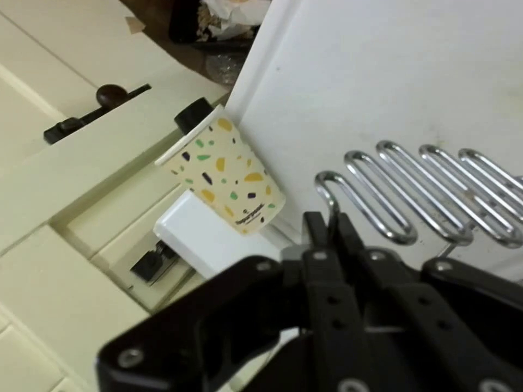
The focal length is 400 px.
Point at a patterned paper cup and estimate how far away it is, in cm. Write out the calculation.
Position in the image: (213, 162)
Edges: (188, 134), (267, 223)
Apparent size = sqrt((267 - 188)^2 + (223 - 134)^2) = 119 px
Physical size ≈ 11.3 cm
Distance from the camera = focal length * physical size / apparent size = 400 * 11.3 / 119 = 38.0 cm
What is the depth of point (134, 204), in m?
0.573
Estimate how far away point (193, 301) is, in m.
0.104
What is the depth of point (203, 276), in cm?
50.4
